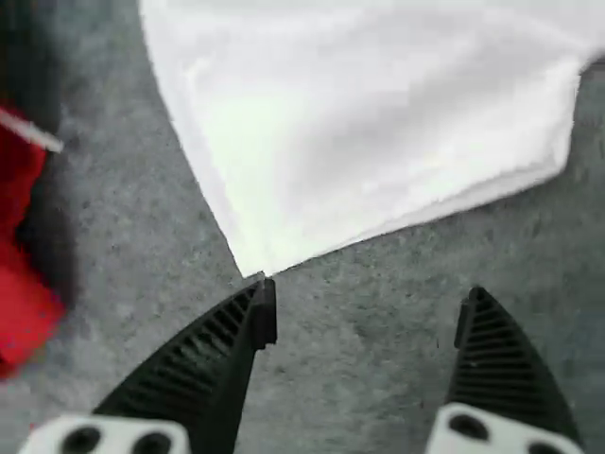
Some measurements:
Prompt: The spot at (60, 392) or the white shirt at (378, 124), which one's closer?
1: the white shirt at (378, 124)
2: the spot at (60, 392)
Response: 1

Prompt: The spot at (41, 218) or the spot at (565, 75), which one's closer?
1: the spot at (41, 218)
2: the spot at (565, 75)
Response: 2

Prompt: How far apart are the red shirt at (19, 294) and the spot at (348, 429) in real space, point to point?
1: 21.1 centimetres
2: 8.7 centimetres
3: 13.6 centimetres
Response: 3

